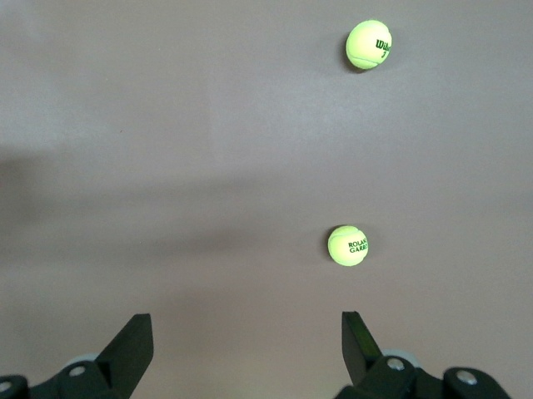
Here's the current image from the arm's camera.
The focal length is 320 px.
Where is the yellow-green tennis ball located at <369, 43> relative to my fingertips, in my own frame? Use a full sentence. To land the fingertips on the yellow-green tennis ball located at <369, 43>, translate the gripper 16.0 centimetres to the right, 25.2 centimetres up and 33.1 centimetres forward.
